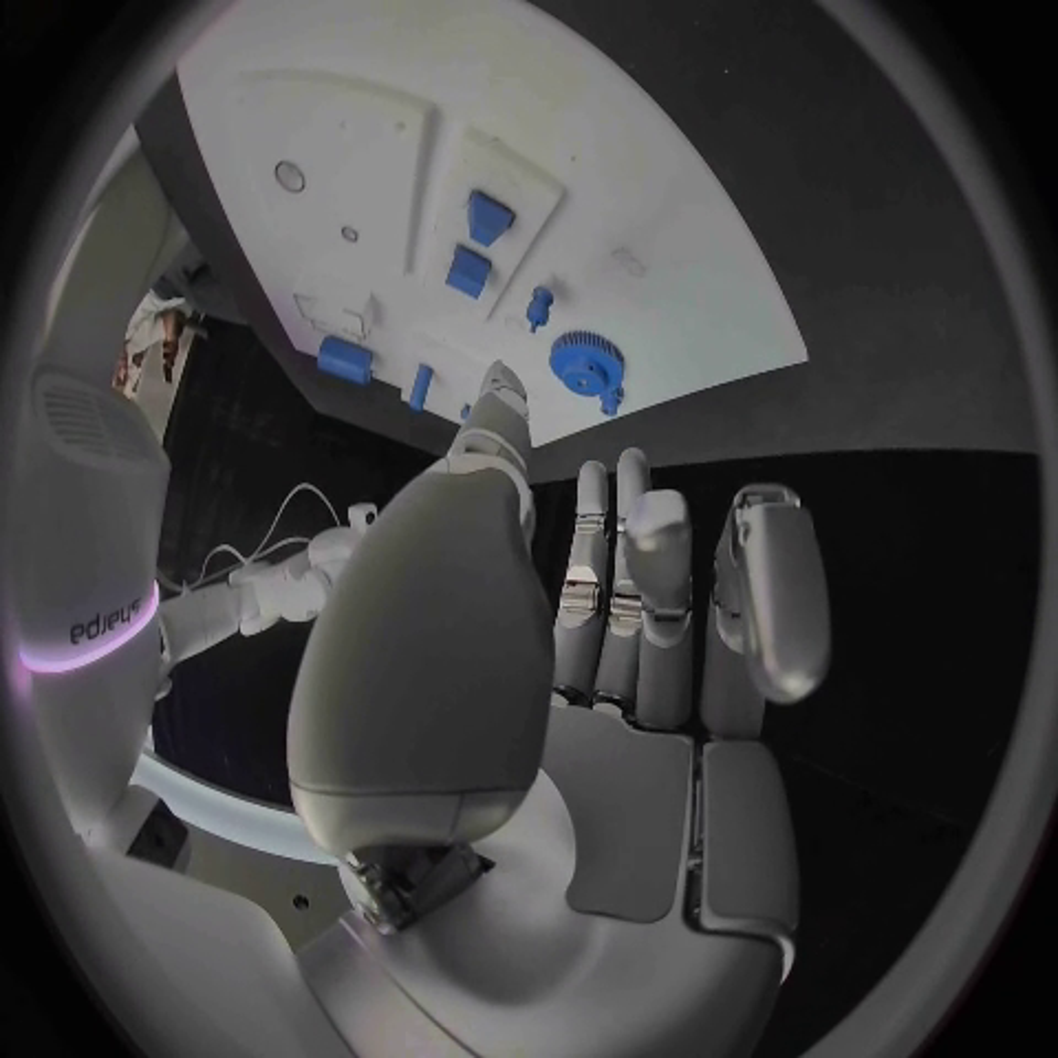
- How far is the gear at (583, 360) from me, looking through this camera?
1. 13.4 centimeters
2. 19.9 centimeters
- 2.
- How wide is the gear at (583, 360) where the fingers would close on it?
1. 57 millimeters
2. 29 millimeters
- 1.
